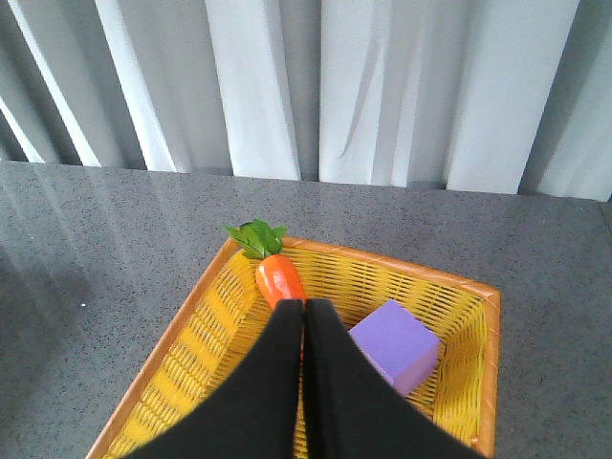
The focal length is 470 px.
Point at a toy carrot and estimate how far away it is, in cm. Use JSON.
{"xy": [277, 276], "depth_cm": 47.9}
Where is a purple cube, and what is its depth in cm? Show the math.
Pixel: (396, 343)
Opposite edges: (371, 312), (427, 377)
Size in pixels = sqrt((427 - 371)^2 + (377 - 312)^2) = 86 px
Actual size ≈ 8.0 cm
Distance from the camera = focal length * actual size / size in pixels = 470 * 8.0 / 86 = 43.7 cm
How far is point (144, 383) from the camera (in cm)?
40.1
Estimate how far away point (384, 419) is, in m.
0.06
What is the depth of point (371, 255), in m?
0.49
